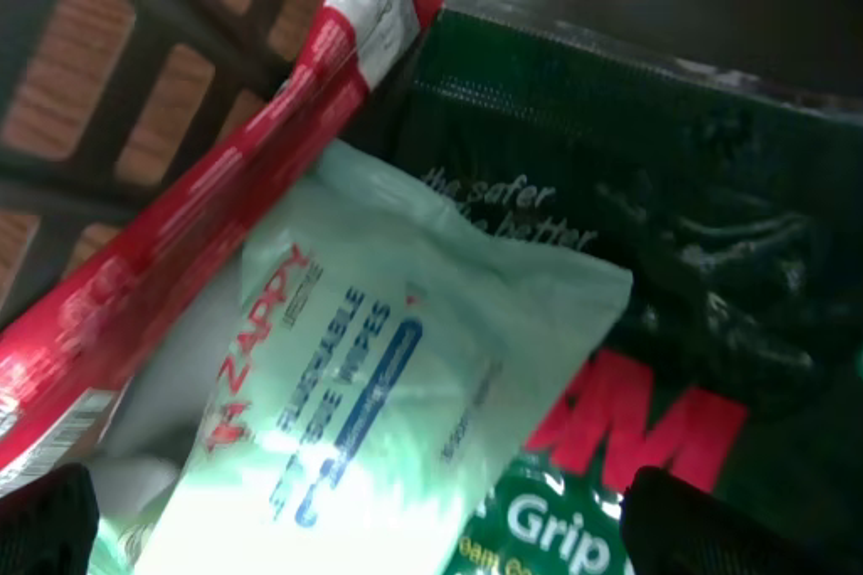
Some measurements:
Prompt: If this photo were mirrored left-to-right, would the dark green packet at (658, 165) then appear to the right of the pale green wipes pack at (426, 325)?
Response: No

Prompt: In top-left-origin pixel coordinates, would checking whether the y of the dark green packet at (658, 165) is below the y of the pale green wipes pack numerically return true?
Response: Yes

Prompt: If every pixel's x were replaced by width minus x, which side would the dark green packet at (658, 165) land on, left or right?
Response: Left

